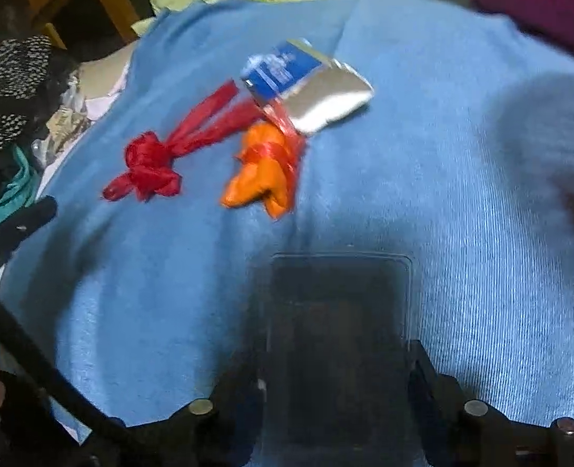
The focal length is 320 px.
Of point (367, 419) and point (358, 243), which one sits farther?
point (358, 243)

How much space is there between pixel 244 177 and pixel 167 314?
0.322 ft

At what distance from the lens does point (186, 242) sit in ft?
0.72

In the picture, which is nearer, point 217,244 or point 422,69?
point 217,244

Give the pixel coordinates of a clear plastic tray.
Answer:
(337, 362)

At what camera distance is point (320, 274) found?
164 millimetres

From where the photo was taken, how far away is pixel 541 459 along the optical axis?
0.05 m

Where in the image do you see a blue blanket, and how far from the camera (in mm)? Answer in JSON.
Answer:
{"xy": [461, 204], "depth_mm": 158}

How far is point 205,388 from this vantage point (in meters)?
0.16

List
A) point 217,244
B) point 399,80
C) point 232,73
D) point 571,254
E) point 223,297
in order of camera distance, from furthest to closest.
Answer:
point 232,73 > point 399,80 > point 217,244 > point 223,297 > point 571,254

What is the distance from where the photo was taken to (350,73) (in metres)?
0.19

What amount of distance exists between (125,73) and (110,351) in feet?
2.24

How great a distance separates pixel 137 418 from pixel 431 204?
0.22m

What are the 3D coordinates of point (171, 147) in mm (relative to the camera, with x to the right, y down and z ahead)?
(-114, -85, 297)

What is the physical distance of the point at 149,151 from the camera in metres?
0.27

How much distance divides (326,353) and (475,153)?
150 millimetres

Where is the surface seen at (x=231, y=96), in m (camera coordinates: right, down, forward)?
(-0.063, -0.146, 0.322)

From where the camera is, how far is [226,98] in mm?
320

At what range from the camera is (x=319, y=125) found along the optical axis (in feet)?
0.70
